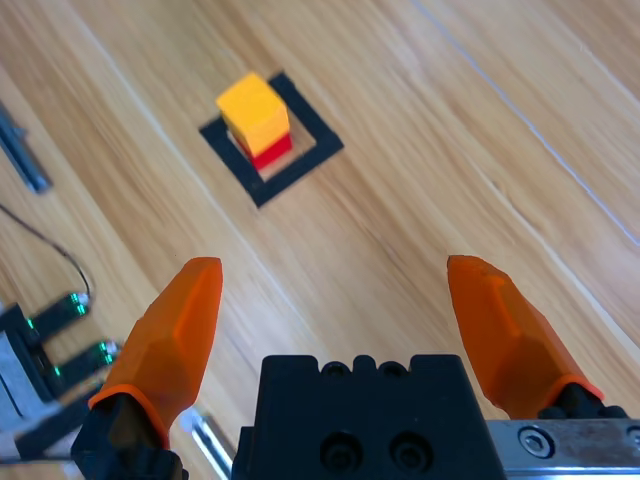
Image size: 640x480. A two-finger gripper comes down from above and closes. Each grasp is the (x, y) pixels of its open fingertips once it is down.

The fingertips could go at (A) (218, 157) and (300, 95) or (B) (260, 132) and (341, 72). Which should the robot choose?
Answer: A

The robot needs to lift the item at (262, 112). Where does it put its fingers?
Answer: [[226, 144], [285, 100]]

